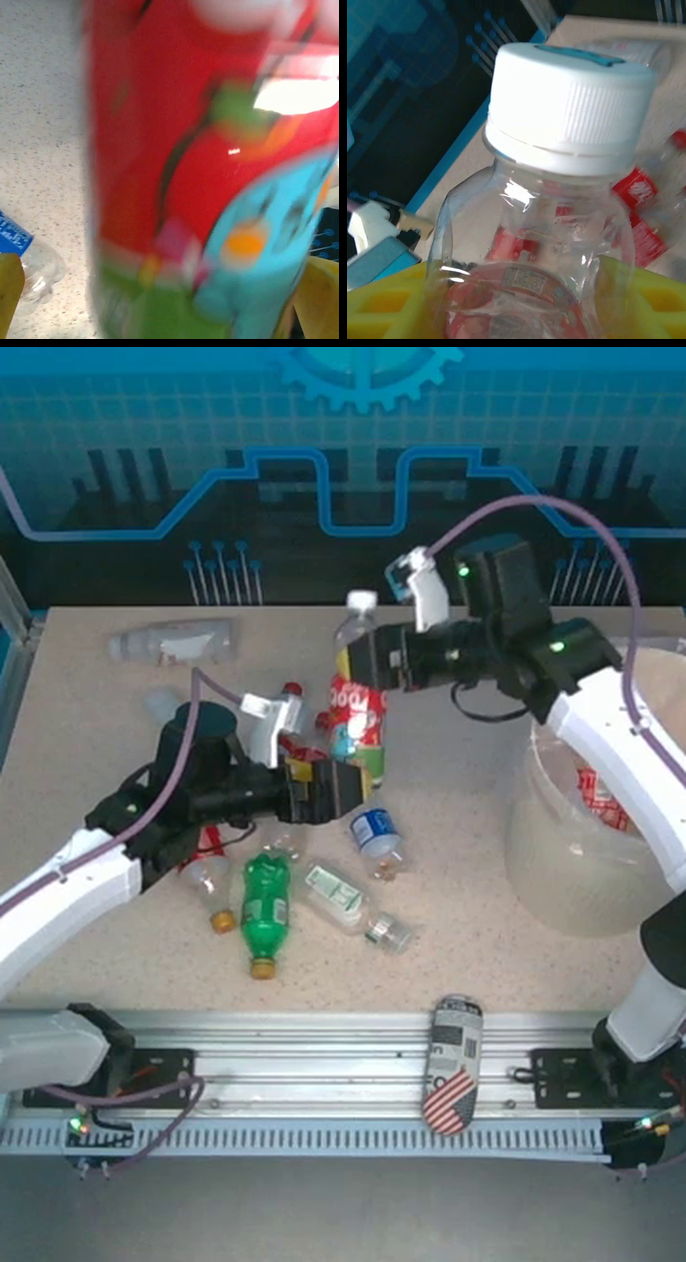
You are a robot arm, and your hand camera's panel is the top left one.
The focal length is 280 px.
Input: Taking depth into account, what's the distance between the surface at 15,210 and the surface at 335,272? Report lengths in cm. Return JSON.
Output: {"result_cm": 30.5}
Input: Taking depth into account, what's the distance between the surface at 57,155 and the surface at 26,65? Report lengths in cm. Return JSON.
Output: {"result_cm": 14.5}
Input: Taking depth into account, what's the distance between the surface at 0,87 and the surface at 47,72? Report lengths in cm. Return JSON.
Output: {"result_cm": 8.7}
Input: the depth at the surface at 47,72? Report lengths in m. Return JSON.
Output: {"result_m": 0.407}
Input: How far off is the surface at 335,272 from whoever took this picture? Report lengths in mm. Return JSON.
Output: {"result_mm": 79}
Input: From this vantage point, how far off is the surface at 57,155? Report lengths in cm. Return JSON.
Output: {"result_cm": 36.2}
